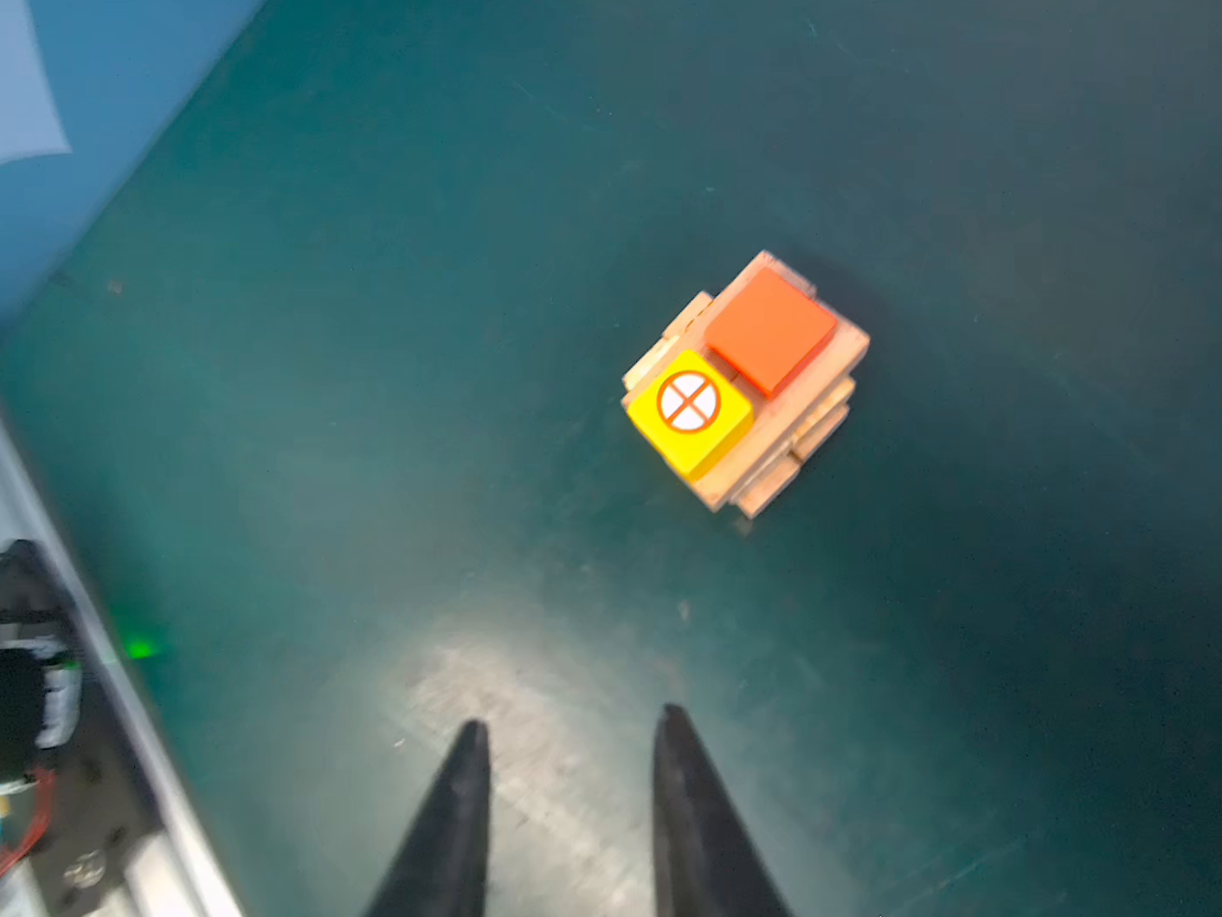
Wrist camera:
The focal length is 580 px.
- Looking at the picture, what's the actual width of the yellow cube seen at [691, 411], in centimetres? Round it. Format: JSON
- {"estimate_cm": 3}
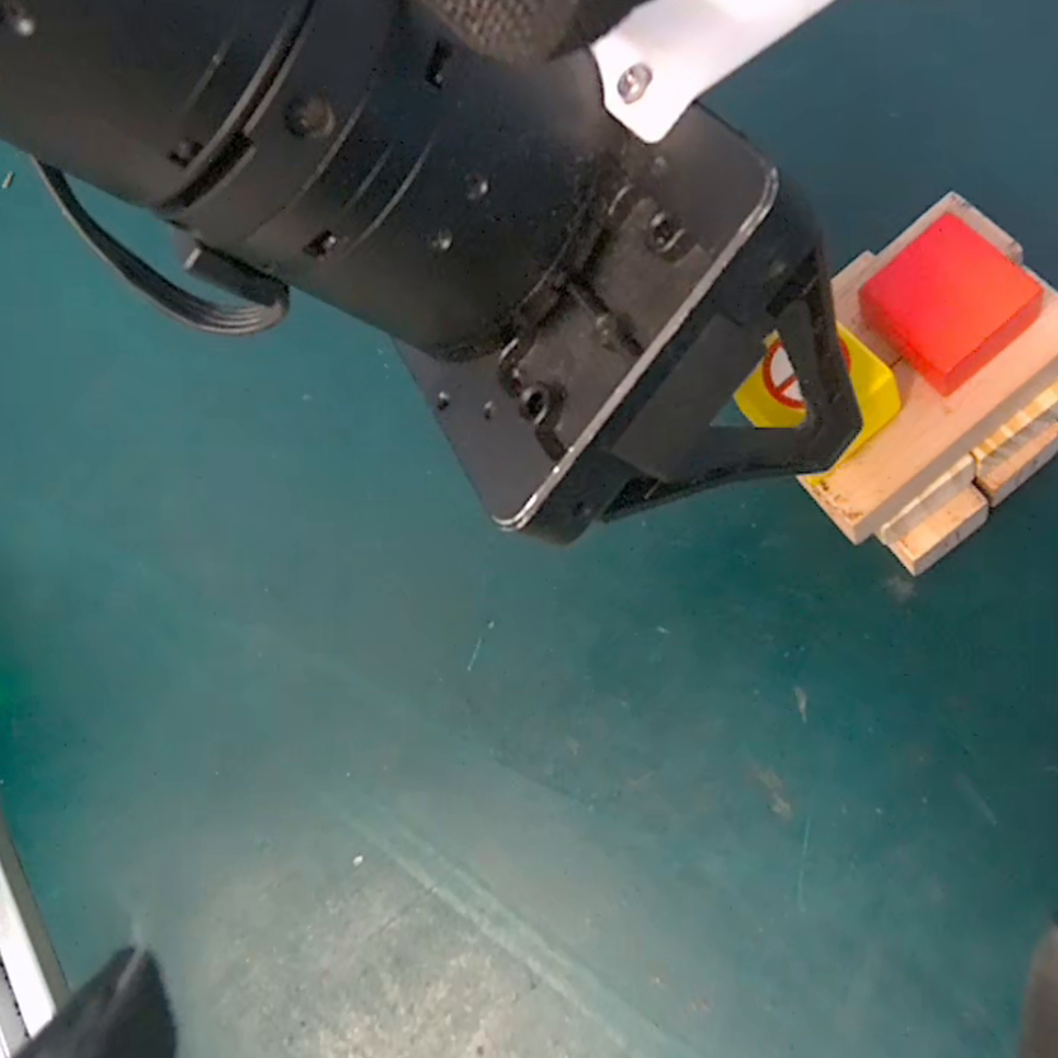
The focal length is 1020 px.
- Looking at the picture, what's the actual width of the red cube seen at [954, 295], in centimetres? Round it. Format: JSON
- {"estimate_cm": 3}
